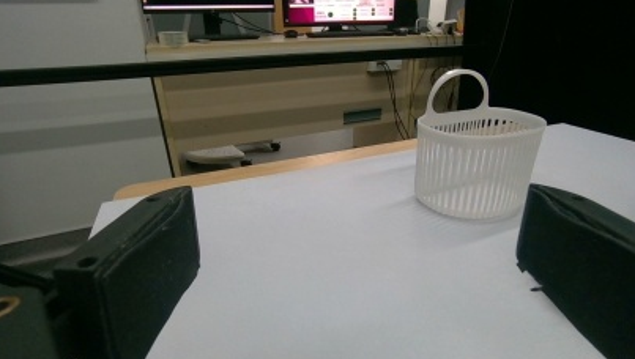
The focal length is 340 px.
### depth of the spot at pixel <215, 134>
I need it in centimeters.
146.3 centimeters

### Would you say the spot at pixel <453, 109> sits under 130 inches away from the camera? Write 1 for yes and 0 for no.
1

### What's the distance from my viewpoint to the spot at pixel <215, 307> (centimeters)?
25.5 centimeters

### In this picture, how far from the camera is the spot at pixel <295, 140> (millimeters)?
2434 millimeters

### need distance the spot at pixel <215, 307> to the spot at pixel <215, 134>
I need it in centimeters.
129.2 centimeters

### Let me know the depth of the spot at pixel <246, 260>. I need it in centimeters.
30.7 centimeters

